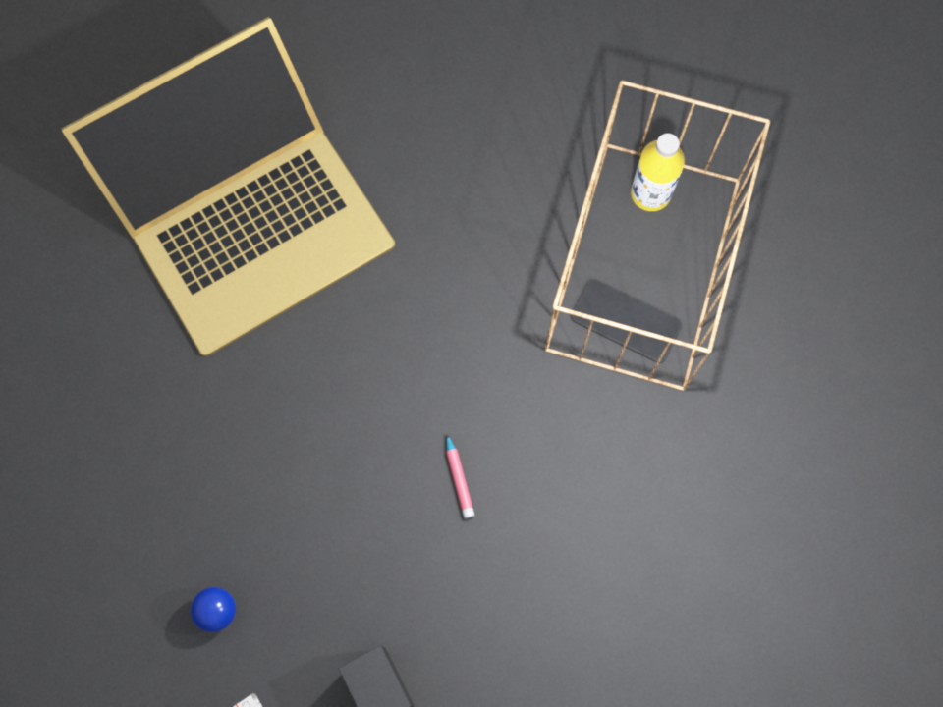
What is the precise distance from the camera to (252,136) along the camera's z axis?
1.757 meters

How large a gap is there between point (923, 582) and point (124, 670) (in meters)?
1.096

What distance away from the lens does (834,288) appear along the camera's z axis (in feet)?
5.730

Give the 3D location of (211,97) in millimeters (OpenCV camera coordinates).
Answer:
(-371, -366, 1693)

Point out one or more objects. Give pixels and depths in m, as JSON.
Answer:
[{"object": "laptop", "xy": [230, 187], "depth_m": 1.782}, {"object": "phone", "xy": [626, 313], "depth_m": 1.728}]

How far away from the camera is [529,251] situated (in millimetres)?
1764

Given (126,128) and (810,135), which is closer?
(126,128)

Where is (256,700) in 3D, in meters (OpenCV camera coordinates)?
(-0.287, 0.465, 1.586)

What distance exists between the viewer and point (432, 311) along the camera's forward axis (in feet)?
5.703

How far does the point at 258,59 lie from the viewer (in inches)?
66.66

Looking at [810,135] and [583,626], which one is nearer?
[583,626]

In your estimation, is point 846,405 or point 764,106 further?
point 764,106

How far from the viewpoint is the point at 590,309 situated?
1730 mm

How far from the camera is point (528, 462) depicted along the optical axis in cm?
167.5

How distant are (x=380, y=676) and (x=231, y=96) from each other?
0.838 m

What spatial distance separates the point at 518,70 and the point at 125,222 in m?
0.642

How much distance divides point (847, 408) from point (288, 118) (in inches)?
36.27

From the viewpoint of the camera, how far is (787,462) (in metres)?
1.674
